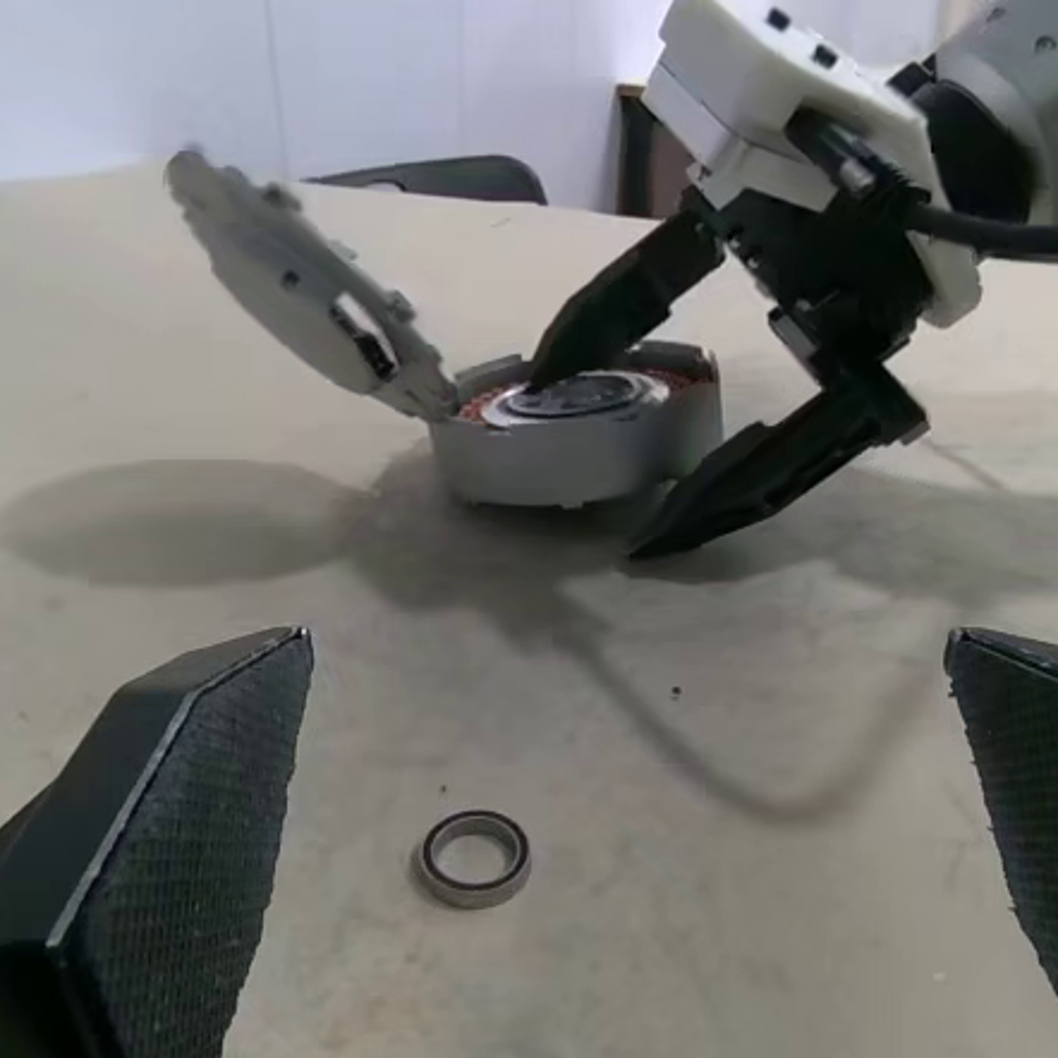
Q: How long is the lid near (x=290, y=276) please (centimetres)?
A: 9 centimetres.
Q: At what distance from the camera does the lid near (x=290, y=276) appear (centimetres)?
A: 22 centimetres.
